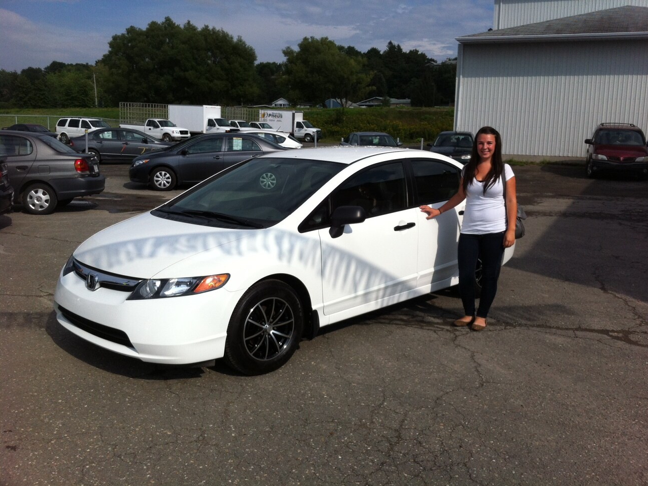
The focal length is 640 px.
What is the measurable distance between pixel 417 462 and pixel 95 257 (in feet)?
8.75

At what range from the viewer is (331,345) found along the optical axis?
17.2 feet

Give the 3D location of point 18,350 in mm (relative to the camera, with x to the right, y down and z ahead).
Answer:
(-2397, 840, 4997)

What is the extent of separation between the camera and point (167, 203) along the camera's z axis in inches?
229

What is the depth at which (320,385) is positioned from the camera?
4457 millimetres

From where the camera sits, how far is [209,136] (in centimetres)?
1605

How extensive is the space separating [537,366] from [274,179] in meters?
2.63

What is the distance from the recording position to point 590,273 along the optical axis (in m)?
7.98

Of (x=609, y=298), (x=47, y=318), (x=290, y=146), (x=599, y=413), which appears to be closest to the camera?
(x=599, y=413)

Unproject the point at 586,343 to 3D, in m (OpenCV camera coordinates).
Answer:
(2.24, 0.86, 5.44)

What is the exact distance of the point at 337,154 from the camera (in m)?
5.72

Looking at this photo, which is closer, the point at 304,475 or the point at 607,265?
the point at 304,475

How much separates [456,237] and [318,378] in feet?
7.54

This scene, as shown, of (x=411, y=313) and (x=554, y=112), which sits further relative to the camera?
(x=554, y=112)

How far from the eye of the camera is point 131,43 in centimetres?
7157

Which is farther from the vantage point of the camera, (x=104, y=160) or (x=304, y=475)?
(x=104, y=160)

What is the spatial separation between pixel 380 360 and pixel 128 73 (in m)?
73.7

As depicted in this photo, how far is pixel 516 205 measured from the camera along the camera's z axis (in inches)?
221

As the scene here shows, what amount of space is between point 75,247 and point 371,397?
5791mm

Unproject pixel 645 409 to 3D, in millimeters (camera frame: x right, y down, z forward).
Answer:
(2126, 1100, 4210)

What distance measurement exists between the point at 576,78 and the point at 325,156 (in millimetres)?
23152

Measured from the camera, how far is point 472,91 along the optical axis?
88.9ft

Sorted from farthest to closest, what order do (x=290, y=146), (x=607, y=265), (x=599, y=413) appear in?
(x=290, y=146)
(x=607, y=265)
(x=599, y=413)
